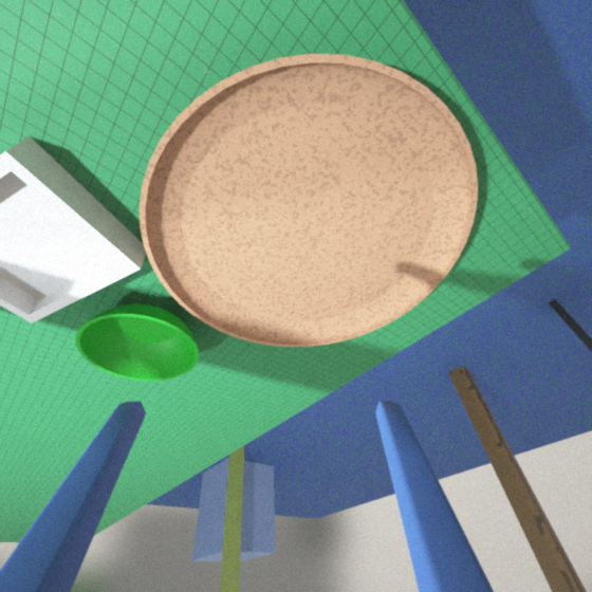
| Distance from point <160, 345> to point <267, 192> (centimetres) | 19.0 |
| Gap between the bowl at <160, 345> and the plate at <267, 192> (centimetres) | 1.1 |
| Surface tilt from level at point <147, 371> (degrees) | 67 |
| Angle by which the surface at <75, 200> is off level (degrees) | 90 |
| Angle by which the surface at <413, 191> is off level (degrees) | 0 |
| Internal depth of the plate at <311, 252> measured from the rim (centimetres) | 1.2 |
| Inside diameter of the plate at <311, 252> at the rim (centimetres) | 22.2 |
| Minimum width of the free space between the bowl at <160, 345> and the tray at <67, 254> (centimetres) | 1.7 |
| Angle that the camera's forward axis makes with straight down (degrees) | 45 |
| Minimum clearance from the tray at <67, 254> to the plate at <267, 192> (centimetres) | 0.5 |
